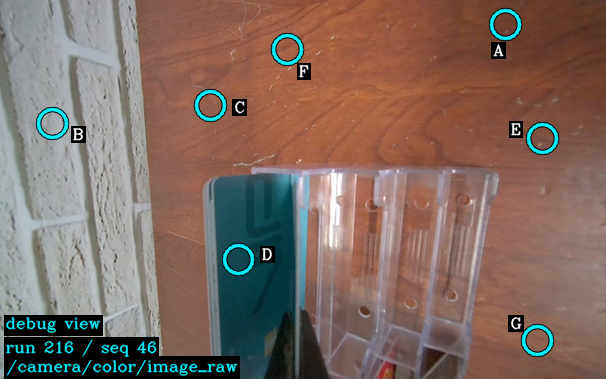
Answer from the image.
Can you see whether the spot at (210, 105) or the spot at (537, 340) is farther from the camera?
the spot at (210, 105)
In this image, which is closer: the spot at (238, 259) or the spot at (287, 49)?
the spot at (238, 259)
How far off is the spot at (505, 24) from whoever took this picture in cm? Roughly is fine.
roughly 13 centimeters
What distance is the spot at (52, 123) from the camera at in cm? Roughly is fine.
roughly 22 centimeters
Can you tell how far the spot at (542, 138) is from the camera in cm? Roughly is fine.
roughly 12 centimeters
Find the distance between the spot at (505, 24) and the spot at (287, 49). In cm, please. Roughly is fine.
roughly 14 centimeters
